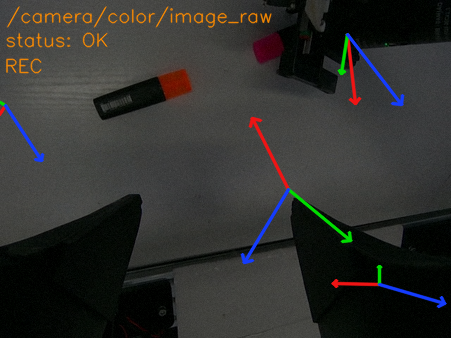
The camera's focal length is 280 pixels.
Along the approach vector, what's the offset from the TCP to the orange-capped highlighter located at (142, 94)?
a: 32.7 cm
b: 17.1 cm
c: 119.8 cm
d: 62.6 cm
b

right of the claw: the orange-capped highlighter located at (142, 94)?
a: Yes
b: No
b

